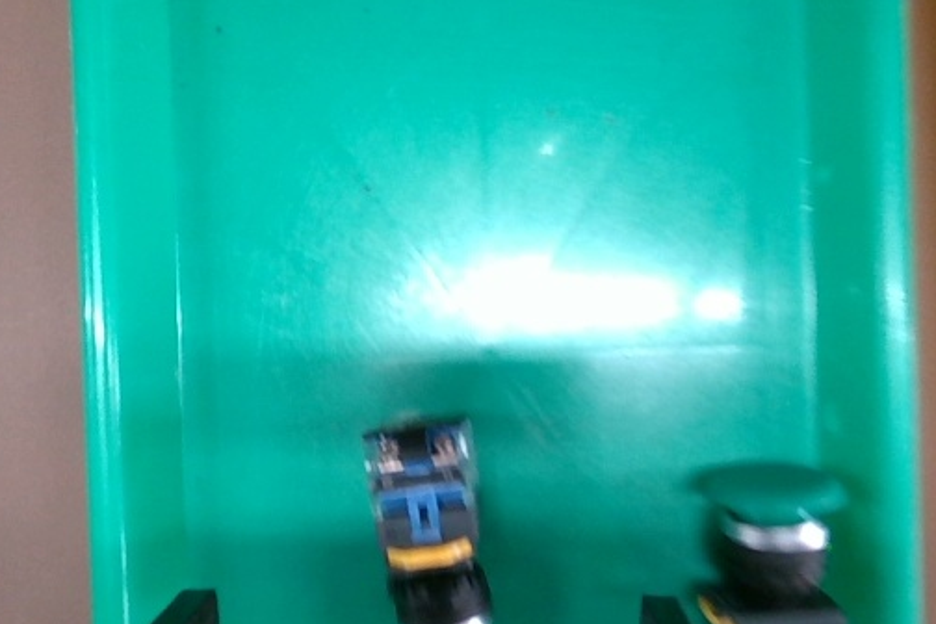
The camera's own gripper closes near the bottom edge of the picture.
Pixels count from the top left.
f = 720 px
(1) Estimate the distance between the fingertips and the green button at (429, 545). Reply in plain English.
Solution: 4.4 cm.
